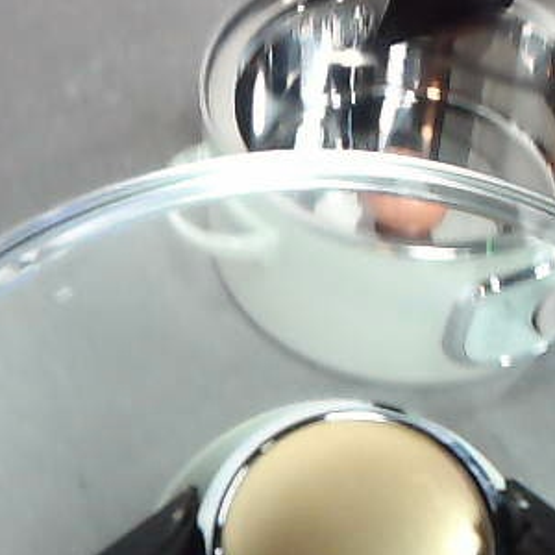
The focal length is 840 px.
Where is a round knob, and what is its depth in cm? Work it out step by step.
Pixel: (357, 539)
Opposite edges: (222, 554), (493, 554)
Size in the image = 493 − 222 = 271 px
Actual size ≈ 3.4 cm
Distance = focal length × actual size ÷ size in the image = 840 × 3.4 ÷ 271 = 10.5 cm
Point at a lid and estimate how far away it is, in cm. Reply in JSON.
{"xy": [32, 409], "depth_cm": 48.6}
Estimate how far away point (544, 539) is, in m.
0.11
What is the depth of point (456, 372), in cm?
47.8
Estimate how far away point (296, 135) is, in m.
0.53
